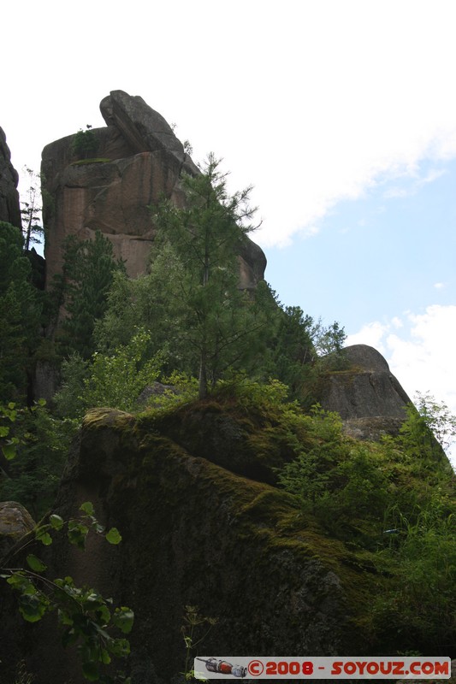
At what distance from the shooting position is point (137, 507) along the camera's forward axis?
9.12 metres

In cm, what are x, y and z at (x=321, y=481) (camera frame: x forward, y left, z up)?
(838, -118, -177)

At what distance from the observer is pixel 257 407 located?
1008 cm

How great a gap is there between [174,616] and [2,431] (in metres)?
5.37

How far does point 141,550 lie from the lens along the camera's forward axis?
28.5 ft

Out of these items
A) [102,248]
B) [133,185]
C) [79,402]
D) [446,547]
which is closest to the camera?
[446,547]

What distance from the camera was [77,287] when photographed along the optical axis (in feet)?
114

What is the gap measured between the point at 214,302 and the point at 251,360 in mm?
1120

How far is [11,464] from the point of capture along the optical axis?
23.3 metres

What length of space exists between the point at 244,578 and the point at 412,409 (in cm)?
338

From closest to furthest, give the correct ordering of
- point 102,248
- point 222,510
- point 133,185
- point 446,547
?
point 446,547, point 222,510, point 102,248, point 133,185

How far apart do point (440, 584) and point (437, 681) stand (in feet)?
3.75

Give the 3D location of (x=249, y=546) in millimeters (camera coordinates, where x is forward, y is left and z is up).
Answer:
(7578, -245, -2348)

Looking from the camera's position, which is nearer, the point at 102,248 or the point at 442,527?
the point at 442,527

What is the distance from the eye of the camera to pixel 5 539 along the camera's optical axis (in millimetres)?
11781

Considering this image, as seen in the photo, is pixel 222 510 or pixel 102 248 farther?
pixel 102 248

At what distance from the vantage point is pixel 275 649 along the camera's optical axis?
260 inches

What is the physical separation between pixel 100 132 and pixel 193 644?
154 feet

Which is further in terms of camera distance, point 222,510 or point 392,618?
point 222,510

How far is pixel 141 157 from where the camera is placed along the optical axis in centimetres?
4572

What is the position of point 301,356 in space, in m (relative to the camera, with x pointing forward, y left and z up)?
(29.17, -3.25, -0.66)

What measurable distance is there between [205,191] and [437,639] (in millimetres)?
8155

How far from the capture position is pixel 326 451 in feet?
30.0
